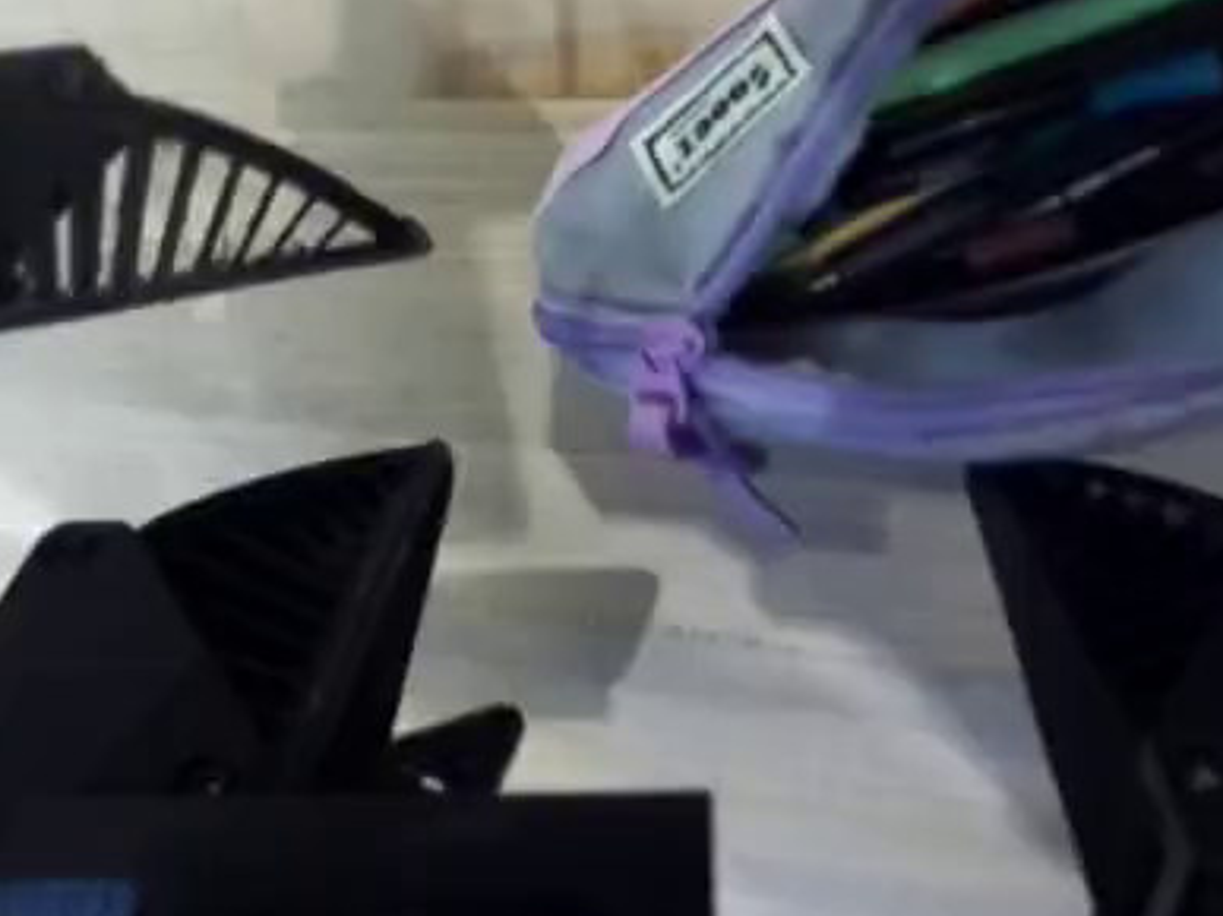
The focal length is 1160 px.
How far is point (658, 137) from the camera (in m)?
0.234
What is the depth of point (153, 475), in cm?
35.3
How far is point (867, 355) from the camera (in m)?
0.211
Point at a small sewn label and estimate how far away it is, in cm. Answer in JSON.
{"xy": [696, 131], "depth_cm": 22.7}
